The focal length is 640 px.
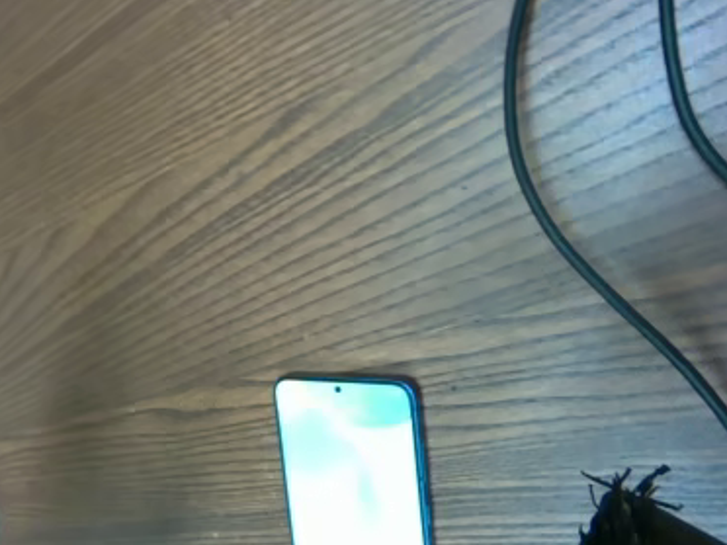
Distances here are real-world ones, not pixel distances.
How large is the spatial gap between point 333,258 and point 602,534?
218mm

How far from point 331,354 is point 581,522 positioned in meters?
0.13

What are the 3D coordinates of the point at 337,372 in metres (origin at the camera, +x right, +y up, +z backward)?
(-0.014, -0.049, -0.310)

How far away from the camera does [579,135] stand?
0.26m

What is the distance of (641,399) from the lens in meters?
0.26

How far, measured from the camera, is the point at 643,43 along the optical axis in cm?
24.3

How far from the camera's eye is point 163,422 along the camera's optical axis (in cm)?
36.2

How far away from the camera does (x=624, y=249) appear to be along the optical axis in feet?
0.83

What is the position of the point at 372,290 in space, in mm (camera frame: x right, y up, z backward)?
(3, -8, -297)

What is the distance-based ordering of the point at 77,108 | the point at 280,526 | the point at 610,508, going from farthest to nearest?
the point at 77,108 > the point at 280,526 > the point at 610,508

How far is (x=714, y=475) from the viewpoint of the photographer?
25.1cm

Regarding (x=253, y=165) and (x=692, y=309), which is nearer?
(x=692, y=309)

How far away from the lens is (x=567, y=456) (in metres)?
0.27

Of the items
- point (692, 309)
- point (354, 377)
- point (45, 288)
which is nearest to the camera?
point (692, 309)

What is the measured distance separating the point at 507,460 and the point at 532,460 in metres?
0.01

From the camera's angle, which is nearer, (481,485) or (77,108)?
(481,485)

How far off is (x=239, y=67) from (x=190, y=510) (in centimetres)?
25.1

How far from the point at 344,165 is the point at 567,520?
0.594ft

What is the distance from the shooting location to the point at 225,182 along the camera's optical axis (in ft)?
1.06

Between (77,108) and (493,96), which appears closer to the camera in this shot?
(493,96)

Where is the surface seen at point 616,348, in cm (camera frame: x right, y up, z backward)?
(9.7, -3.0, -25.9)

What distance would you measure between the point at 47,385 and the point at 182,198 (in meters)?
0.17

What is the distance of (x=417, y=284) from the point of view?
289 mm
